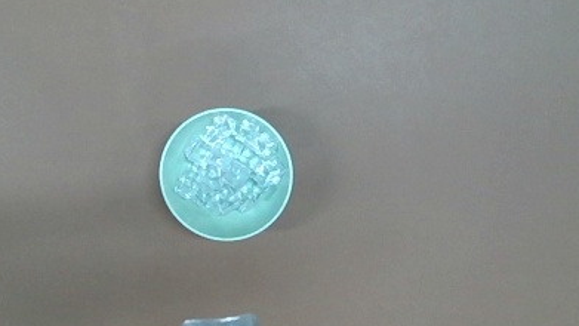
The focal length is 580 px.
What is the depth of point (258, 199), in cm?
59.9
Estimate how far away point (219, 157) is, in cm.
59.5
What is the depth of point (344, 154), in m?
0.62
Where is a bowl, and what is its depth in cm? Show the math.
Position in the image: (173, 197)
Edge pixels: (159, 174), (293, 174)
Span in the image = 293 − 159 = 134 px
True span ≈ 13.7 cm
Depth = focal length × true span / span in the image = 580 × 13.7 / 134 = 59.3 cm
